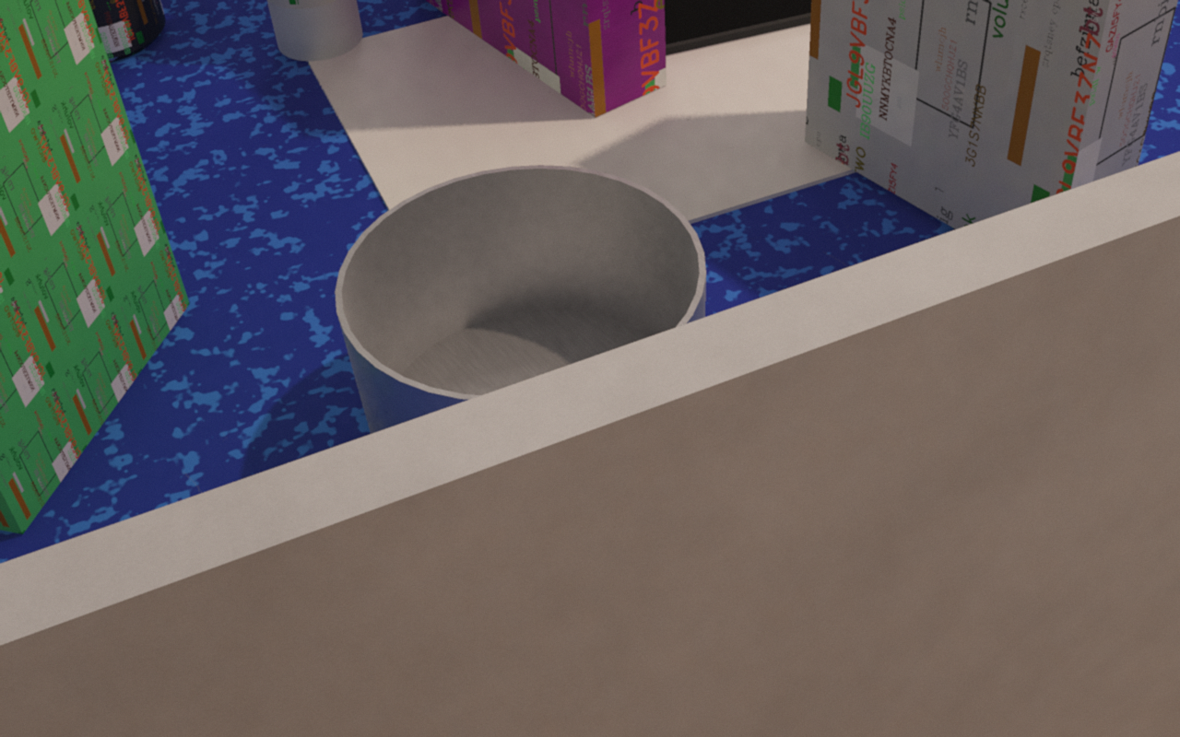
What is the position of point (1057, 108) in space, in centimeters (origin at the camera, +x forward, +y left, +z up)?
(70.0, -23.1, 12.8)

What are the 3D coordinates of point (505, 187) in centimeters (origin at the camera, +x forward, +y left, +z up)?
(71.7, 4.3, 9.1)

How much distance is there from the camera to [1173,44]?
93.4cm

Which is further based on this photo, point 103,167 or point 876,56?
point 876,56

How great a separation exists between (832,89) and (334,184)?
308 millimetres

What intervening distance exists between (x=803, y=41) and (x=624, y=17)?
0.149 meters

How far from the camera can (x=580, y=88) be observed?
2.970ft

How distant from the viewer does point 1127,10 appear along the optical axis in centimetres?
66.1

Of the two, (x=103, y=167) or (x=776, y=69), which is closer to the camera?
(x=103, y=167)

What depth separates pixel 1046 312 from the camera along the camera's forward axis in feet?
1.076

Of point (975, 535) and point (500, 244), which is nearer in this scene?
point (975, 535)

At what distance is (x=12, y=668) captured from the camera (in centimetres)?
26.2

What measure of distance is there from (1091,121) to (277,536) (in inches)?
21.37

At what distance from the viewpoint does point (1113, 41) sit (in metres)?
0.667

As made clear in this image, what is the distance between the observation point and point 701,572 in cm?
33.4

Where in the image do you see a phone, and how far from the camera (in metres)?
(727, 20), 0.971 metres

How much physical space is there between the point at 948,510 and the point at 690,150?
540mm

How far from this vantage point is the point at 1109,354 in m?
0.350
